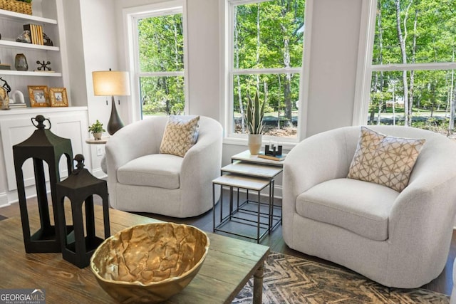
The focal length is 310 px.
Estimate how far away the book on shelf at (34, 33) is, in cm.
341.9
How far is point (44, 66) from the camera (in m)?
3.617
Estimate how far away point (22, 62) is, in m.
3.352
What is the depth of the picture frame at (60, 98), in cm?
361.5
